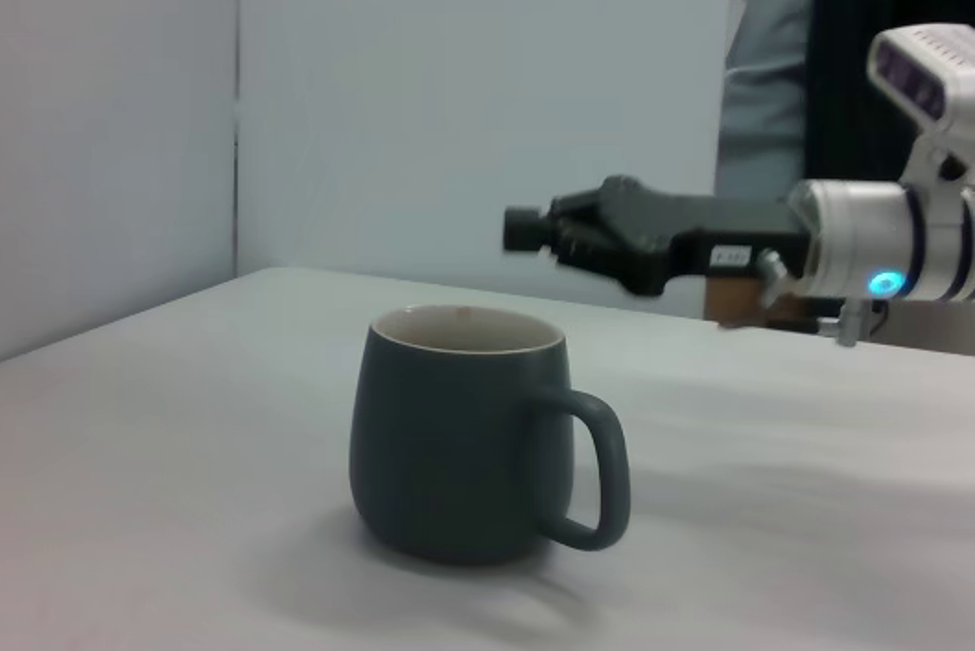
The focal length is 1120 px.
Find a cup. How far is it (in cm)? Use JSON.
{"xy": [469, 432], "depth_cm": 43.2}
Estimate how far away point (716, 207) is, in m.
0.515
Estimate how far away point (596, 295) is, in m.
0.908
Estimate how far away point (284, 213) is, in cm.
98.5
